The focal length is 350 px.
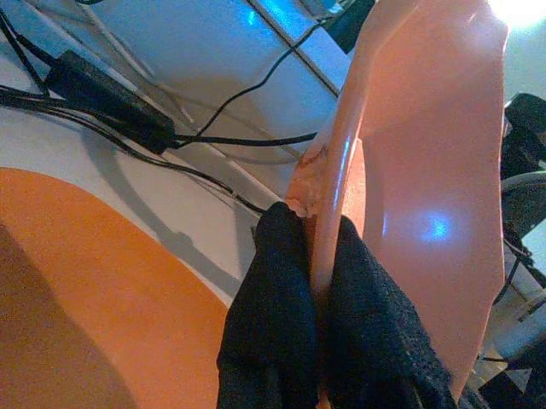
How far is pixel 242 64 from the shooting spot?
40.4 cm

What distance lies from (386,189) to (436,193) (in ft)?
0.099

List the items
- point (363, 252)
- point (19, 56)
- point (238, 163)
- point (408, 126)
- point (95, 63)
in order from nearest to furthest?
point (363, 252), point (408, 126), point (19, 56), point (95, 63), point (238, 163)

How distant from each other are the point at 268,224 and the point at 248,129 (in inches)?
14.99

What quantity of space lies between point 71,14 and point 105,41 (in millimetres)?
36

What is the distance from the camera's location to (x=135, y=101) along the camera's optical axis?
0.366m

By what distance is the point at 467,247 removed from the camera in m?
0.189

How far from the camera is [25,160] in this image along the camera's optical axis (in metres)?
0.217

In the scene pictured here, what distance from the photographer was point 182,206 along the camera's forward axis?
33.0cm

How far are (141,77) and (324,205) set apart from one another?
0.390m

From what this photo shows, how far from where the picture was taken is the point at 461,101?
0.558 feet

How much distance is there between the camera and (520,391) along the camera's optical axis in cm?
57.0

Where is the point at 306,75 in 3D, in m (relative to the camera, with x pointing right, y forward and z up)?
(0.038, 0.418, 0.159)

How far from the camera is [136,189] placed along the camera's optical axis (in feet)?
0.957

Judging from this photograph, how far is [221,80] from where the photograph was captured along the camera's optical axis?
41.0cm

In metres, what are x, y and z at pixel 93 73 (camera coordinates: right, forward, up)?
(-0.181, 0.339, 0.132)

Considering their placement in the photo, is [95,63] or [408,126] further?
[95,63]

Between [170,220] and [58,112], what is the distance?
4.94 inches

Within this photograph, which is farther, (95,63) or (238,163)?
(238,163)

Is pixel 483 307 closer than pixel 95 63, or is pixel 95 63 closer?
pixel 483 307

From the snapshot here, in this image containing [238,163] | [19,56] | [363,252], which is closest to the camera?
[363,252]

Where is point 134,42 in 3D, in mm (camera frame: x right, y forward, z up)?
(-157, 379, 182)

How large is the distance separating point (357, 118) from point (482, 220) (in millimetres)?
157
